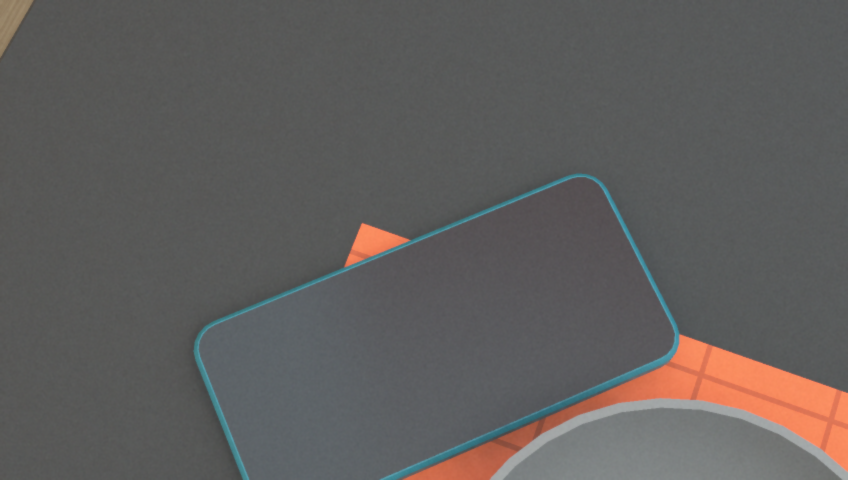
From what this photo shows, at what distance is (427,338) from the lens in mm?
529

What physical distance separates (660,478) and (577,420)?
0.049 m

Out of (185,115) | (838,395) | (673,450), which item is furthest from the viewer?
(185,115)

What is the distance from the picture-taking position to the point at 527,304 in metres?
0.533

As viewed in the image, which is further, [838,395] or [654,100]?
[654,100]

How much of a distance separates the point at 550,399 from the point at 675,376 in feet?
0.154

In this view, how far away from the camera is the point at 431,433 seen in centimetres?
51.7

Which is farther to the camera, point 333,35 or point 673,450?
point 333,35

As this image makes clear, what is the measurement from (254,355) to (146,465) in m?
0.053

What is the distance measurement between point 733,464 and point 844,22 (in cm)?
19.0

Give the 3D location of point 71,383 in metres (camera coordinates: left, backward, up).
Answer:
(0.124, -0.532, -0.051)

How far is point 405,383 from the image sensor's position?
523 mm

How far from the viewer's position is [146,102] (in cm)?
56.8

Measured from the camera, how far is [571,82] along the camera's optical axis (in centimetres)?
57.1

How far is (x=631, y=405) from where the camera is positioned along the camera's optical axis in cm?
47.1

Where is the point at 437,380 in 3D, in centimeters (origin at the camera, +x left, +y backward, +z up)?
(-0.5, -52.4, -4.9)

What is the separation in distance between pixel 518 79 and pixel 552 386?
0.122 m

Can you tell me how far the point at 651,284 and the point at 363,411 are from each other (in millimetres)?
111

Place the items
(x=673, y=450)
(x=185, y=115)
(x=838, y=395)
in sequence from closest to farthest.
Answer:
1. (x=673, y=450)
2. (x=838, y=395)
3. (x=185, y=115)

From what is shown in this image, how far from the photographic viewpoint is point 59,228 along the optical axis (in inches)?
21.71

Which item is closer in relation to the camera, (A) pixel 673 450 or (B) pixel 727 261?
(A) pixel 673 450

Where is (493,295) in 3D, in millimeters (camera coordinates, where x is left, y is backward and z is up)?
(-25, -534, -20)

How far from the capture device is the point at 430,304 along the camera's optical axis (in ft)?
1.748
